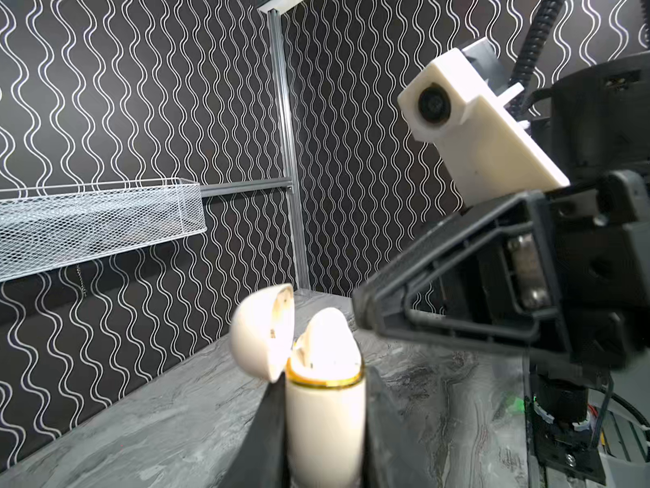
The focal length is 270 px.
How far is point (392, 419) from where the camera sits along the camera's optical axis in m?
0.067

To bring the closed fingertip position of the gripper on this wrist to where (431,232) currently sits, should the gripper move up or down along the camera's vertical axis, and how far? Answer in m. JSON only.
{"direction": "up", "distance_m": 0.051}

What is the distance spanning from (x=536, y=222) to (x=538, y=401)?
18.77 inches

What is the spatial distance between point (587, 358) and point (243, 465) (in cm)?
12.7

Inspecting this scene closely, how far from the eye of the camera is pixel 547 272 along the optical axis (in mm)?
109

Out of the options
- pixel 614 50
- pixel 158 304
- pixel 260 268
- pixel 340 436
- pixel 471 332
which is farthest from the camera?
pixel 260 268

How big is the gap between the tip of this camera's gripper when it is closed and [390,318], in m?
0.031

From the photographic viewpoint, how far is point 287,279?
3.545 feet

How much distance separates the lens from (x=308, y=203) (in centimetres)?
104.4

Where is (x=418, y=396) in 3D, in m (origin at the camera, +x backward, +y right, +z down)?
(-0.525, 0.175, 0.265)

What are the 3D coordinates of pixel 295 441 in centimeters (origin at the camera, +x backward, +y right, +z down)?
(-6.6, -0.7, 4.3)

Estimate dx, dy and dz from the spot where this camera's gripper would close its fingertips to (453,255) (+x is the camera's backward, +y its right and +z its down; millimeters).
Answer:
(-14, 52, -41)

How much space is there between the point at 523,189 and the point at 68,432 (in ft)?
2.640

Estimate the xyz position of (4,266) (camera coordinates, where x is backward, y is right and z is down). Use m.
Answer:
(-0.396, -0.456, 0.030)

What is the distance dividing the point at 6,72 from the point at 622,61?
2.681ft

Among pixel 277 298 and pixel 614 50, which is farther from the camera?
pixel 614 50

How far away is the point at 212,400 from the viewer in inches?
22.63

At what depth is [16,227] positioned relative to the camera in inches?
16.32

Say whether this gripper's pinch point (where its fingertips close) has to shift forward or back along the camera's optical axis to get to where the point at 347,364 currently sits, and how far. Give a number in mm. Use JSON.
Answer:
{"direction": "back", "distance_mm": 24}

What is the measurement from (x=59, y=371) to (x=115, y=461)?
22.0 centimetres

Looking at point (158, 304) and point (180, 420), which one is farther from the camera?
point (158, 304)

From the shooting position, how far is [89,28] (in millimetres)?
558

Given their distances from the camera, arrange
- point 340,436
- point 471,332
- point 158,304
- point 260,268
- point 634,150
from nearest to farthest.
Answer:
1. point 340,436
2. point 471,332
3. point 634,150
4. point 158,304
5. point 260,268

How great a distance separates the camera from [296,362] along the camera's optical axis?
73 millimetres

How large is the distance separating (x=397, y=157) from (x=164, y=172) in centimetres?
63.5

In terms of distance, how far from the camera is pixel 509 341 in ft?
0.359
